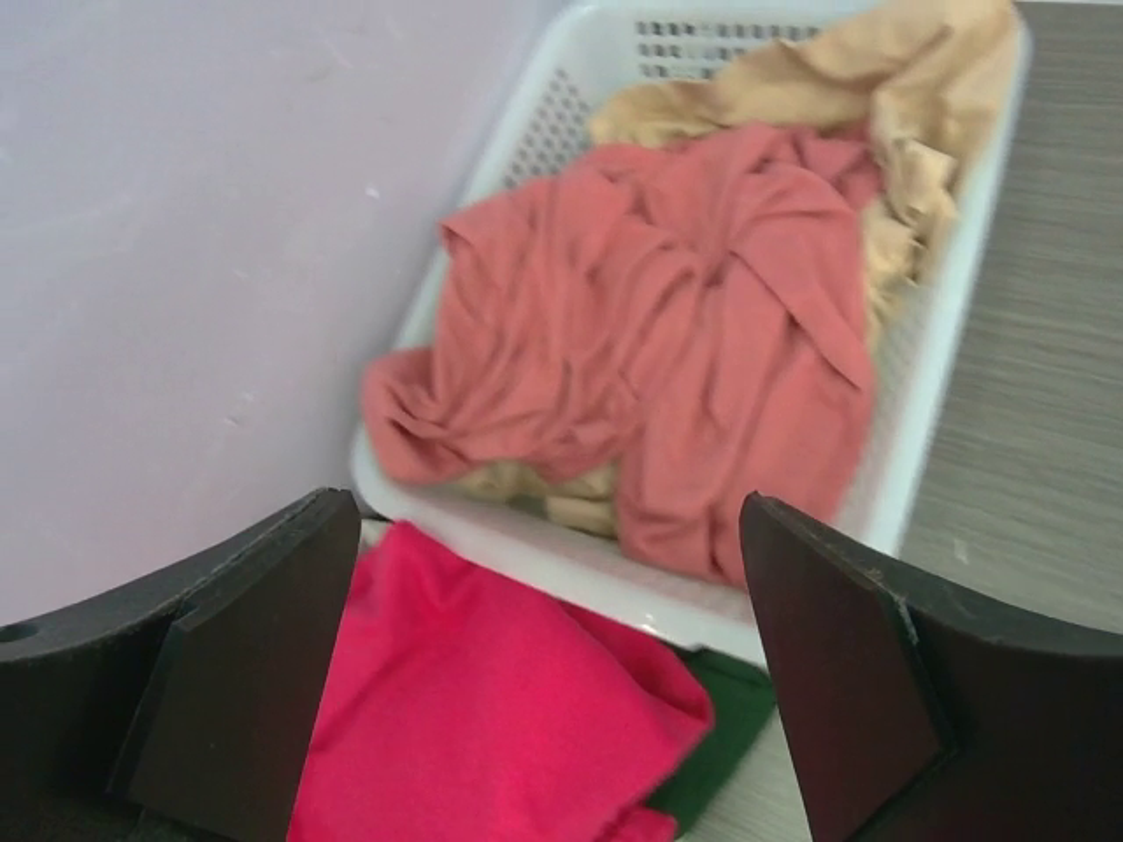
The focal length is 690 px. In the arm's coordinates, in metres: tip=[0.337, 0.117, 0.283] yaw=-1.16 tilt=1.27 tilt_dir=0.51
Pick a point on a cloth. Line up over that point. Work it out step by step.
Cloth: at (650, 314)
Spot straight below the gripper: (658, 600)
Gap right in the image ≈ 0.000 m
Gap up in the image ≈ 0.154 m
Image right, in the arm's axes = (cos(yaw), sin(yaw)) = (cos(-1.16), sin(-1.16)) = (0.399, -0.917)
Image up, in the arm's axes = (-sin(yaw), cos(yaw)) = (0.917, 0.399)
Move = gap right * image right + gap up * image up = 0.000 * (0.399, -0.917) + 0.154 * (0.917, 0.399) = (0.141, 0.061) m
Goal = tip + move = (0.337, 0.117) + (0.141, 0.061) = (0.478, 0.178) m
Distance to move = sqrt(0.141^2 + 0.061^2) = 0.154 m
Lined up before moving (within 0.02 m)? 0.154 >= 0.02, so no
